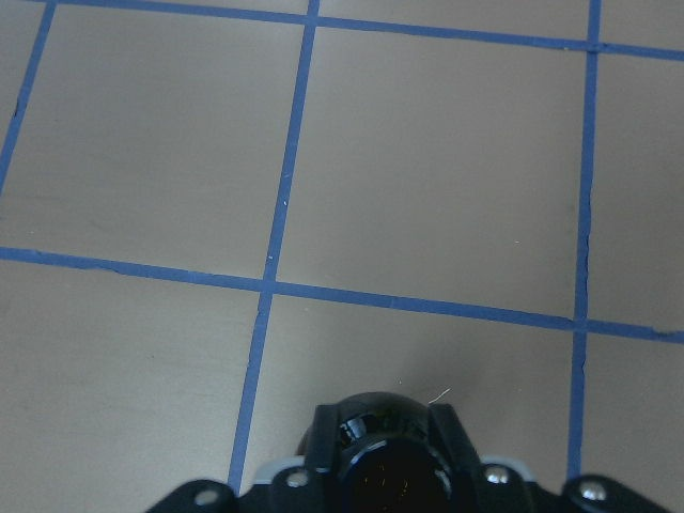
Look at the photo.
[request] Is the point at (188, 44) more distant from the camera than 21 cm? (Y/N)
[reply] Y.
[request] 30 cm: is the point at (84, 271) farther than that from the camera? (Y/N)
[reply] Y.
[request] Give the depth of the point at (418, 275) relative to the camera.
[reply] 38.7 cm.
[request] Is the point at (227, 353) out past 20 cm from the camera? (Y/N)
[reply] Y.
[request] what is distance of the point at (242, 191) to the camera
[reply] 40.7 cm.
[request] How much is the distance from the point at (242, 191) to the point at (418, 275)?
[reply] 15.9 cm.
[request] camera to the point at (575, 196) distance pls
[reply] 39.6 cm.
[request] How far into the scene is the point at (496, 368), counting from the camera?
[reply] 37.1 cm.
